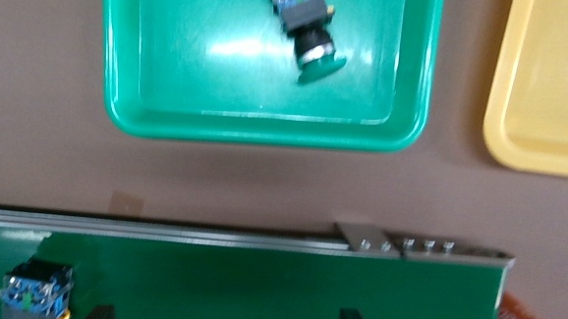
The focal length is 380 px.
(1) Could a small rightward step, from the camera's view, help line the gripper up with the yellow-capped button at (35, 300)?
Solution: No.
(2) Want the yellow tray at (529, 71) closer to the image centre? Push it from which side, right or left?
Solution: Right.
